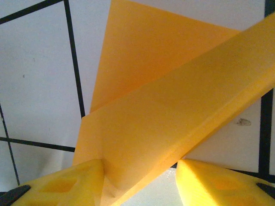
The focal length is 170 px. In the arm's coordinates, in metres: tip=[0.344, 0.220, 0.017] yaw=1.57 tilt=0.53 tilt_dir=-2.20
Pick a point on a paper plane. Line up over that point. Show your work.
Paper plane: at (163, 107)
Going straight down, the gripper lands at: (141, 167)
Offset right in the image ≈ 0.013 m
Offset up in the image ≈ 0.034 m
Image right, in the arm's axes = (cos(yaw), sin(yaw)) = (cos(1.57), sin(1.57)) = (0.001, 1.000)
Image up, in the arm's axes = (-sin(yaw), cos(yaw)) = (-1.000, 0.001)
Move = offset right × image right + offset up × image up = 0.013 × (0.001, 1.000) + 0.034 × (-1.000, 0.001) = (-0.034, 0.013) m
Goal = tip + move = (0.344, 0.220) + (-0.034, 0.013) = (0.310, 0.233) m
Distance to move = √((-0.034)² + 0.013²) = 0.036 m
Lined up before the move (within 0.02 m)? 0.036 ≥ 0.02, so no
